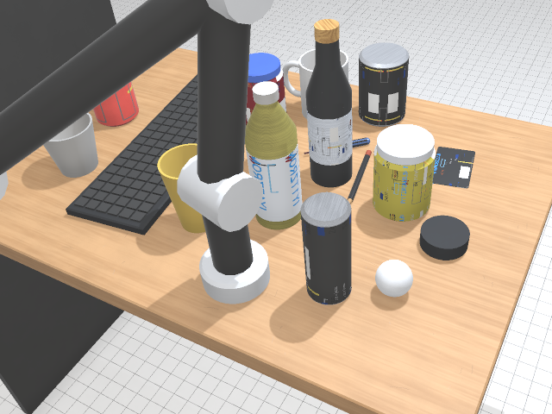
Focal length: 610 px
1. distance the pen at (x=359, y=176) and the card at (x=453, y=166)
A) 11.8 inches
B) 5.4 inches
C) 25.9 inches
B
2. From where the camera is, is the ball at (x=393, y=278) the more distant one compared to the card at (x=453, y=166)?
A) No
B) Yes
A
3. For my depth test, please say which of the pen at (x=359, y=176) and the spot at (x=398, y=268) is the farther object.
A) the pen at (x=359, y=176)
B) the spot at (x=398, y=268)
A
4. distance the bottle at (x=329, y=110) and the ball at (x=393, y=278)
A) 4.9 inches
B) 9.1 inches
B
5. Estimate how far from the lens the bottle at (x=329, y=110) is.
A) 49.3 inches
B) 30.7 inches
B
